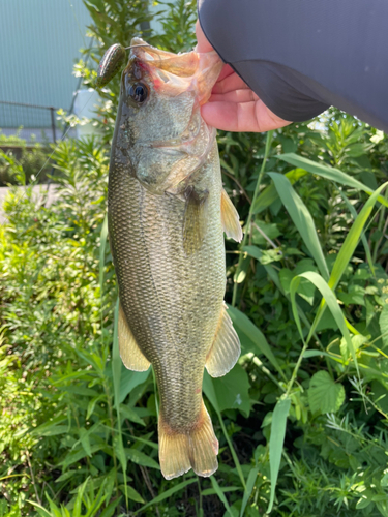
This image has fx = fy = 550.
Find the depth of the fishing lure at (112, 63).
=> roughly 402 mm
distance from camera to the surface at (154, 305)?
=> roughly 455 mm
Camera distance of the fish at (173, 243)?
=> roughly 439 mm
